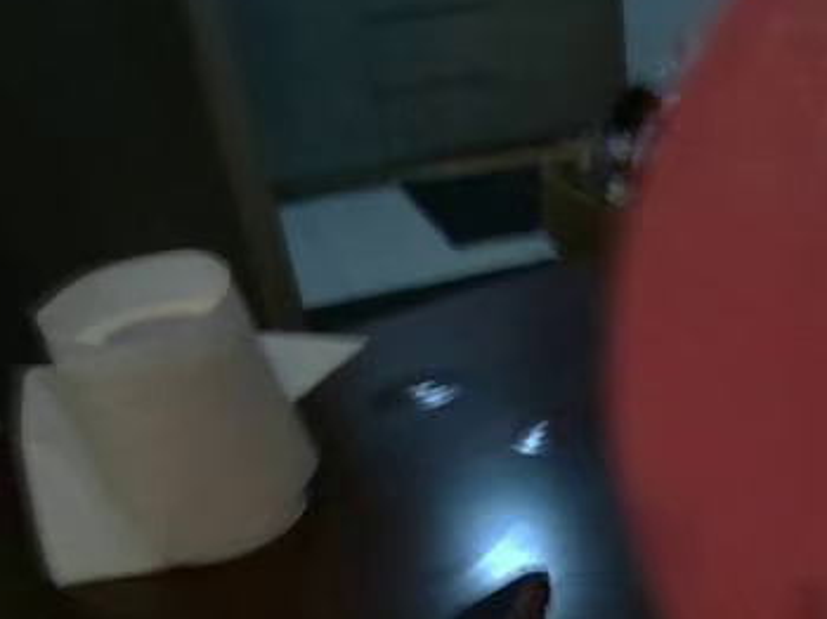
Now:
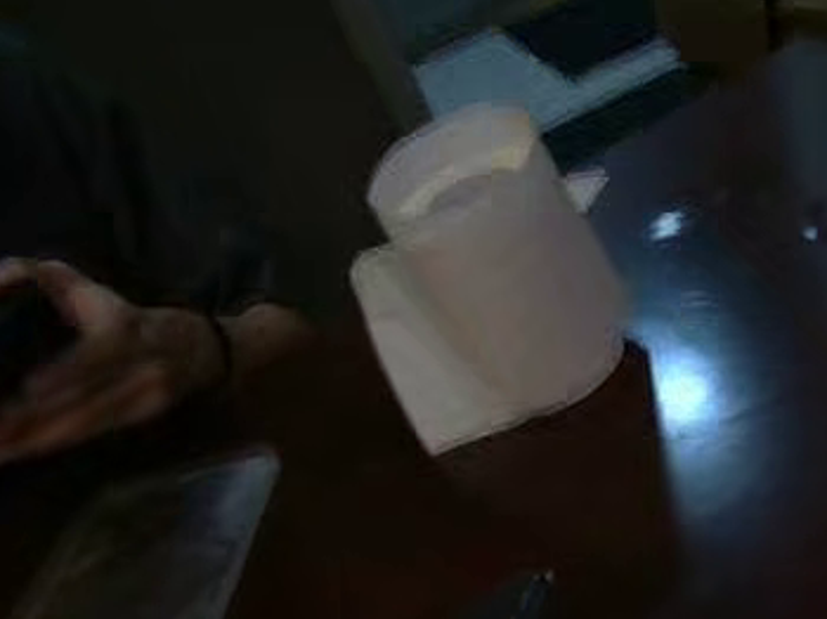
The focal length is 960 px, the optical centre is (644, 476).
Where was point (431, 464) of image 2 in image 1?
[56, 593]
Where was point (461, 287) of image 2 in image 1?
[114, 421]
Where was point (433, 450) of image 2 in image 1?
[61, 580]
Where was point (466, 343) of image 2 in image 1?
[115, 478]
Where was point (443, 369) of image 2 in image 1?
[90, 500]
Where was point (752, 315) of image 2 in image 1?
[432, 505]
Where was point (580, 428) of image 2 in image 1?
[218, 587]
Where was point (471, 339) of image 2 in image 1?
[120, 475]
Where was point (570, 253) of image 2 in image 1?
[246, 411]
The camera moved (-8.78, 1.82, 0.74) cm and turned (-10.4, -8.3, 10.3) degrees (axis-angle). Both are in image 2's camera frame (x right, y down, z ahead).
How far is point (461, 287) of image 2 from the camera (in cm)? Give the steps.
Same point in image 1: (114, 421)
Lens distortion: small
With the camera's turn undone = (114, 421) rotated by (10.4, 8.3, -10.3) degrees = (259, 333)
Disparity in x = 259 - 461 = -202 px
Pixels from centre = 259 - 644 = -385 px
Depth = (focal length * move right - pixels from centre * move ahead) / disparity = (960 * (-8.78) - (-385) * 0.74) / (-202) = (-8428.8 - (-284.9)) / (-202) = -8143.9 / (-202) = 40.3 cm
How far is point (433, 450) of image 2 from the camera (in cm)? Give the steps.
Same point in image 1: (61, 580)
Lens distortion: small
With the camera's turn undone = (61, 580) rotated by (10.4, 8.3, -10.3) degrees = (252, 487)
Disparity in x = 252 - 433 = -181 px
Pixels from centre = 252 - 644 = -392 px
Depth = (focal length * move right - pixels from centre * move ahead) / disparity = (960 * (-8.78) - (-392) * 0.74) / (-181) = (-8428.8 - (-290.08)) / (-181) = -8138.72 / (-181) = 45.0 cm
